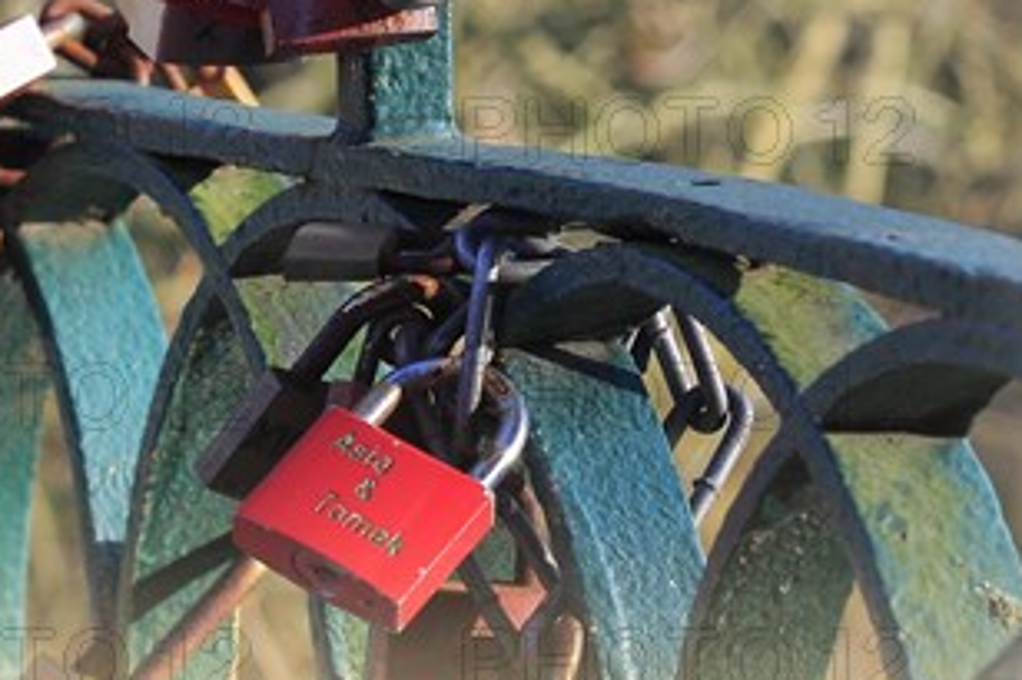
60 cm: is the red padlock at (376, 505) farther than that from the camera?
Yes.
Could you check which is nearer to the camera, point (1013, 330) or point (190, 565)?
Point (1013, 330).
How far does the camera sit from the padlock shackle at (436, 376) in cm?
Roughly 103.1 cm.
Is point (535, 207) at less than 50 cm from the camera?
No.
